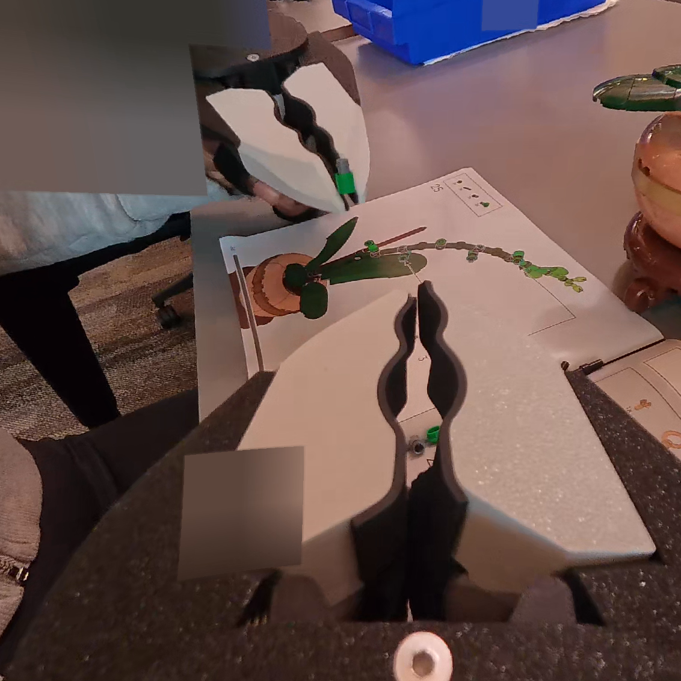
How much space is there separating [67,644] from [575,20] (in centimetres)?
68.2

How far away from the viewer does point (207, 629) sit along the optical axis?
6.0cm

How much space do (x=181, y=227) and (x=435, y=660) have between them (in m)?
0.411

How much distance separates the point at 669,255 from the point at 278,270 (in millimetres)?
215

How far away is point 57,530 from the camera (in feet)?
1.029

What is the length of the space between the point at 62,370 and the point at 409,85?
43.5 cm

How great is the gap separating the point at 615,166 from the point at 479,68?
24.9 centimetres

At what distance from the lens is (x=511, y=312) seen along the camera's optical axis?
0.743 ft

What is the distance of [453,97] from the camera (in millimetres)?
436

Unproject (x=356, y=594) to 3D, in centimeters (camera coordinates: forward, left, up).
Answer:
(15.8, -0.7, -8.1)

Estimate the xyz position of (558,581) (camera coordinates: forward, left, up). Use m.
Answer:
(0.057, -0.028, -0.030)

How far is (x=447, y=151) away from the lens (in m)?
0.363

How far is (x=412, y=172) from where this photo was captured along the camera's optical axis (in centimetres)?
35.3

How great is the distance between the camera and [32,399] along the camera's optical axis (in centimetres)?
147.1

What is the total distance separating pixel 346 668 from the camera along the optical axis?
0.051m

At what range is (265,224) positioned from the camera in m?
0.355

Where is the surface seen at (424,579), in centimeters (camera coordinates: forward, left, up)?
(15.7, -2.9, -7.7)
